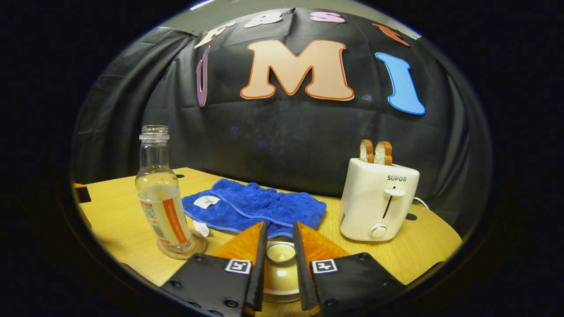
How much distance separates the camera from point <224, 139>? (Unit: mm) It's 520 mm away.
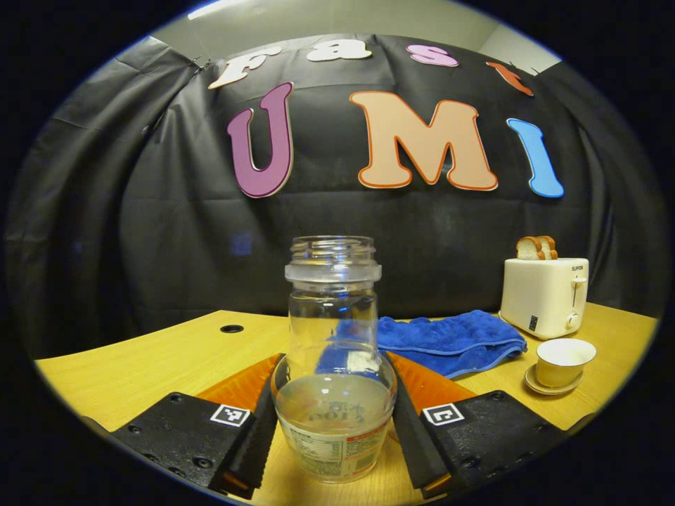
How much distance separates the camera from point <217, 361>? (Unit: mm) It's 287 mm away.
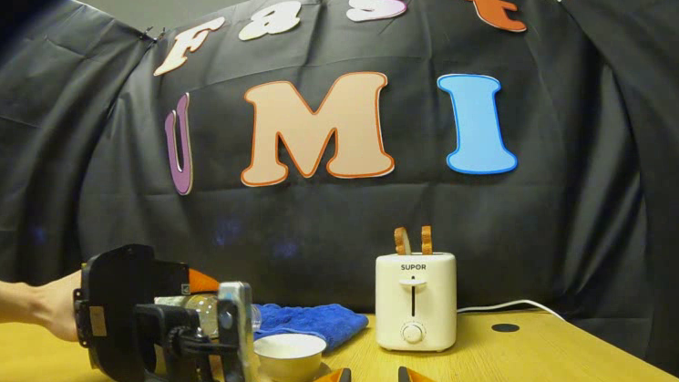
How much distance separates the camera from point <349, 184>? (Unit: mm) It's 674 mm away.
